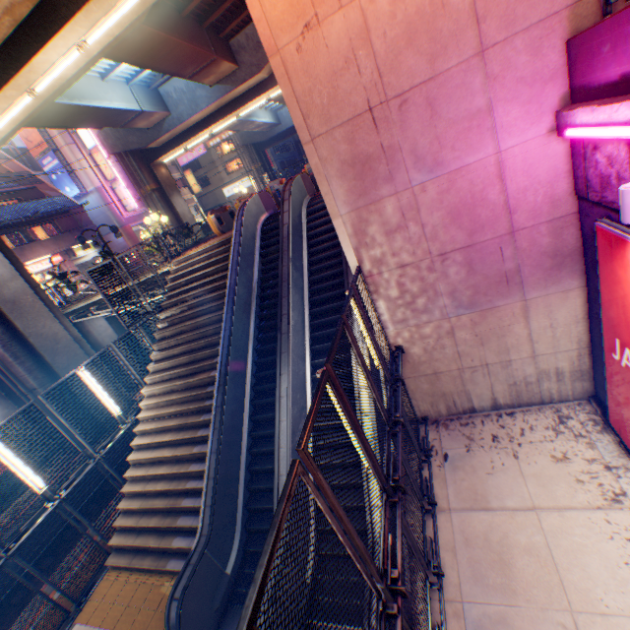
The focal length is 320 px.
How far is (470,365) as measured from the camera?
766 centimetres

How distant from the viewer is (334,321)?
9141 millimetres

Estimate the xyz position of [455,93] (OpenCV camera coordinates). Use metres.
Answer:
(2.34, -3.70, 5.25)

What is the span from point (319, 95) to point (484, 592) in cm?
901

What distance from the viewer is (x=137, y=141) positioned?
21.5 m

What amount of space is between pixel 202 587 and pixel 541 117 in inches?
417

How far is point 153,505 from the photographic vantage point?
873 cm

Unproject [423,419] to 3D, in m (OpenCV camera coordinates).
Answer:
(3.02, 2.91, 8.74)

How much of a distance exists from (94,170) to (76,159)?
5.49ft

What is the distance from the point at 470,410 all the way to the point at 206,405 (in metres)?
7.41

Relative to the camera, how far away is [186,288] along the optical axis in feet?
40.4

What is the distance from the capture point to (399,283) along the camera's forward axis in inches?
278

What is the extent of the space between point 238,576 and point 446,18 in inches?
446

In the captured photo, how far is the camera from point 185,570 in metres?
6.39

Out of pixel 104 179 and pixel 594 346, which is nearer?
pixel 594 346

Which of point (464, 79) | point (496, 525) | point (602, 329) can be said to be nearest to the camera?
point (464, 79)

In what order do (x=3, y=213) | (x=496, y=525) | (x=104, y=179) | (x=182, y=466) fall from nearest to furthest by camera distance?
(x=496, y=525)
(x=182, y=466)
(x=3, y=213)
(x=104, y=179)

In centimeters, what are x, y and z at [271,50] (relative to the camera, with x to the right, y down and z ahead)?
(-77, -465, 554)

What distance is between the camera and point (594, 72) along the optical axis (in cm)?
420

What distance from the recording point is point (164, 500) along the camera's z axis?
8.71m

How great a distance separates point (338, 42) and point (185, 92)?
18688 mm

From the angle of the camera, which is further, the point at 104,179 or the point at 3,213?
the point at 104,179

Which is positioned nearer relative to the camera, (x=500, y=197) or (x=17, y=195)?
(x=500, y=197)
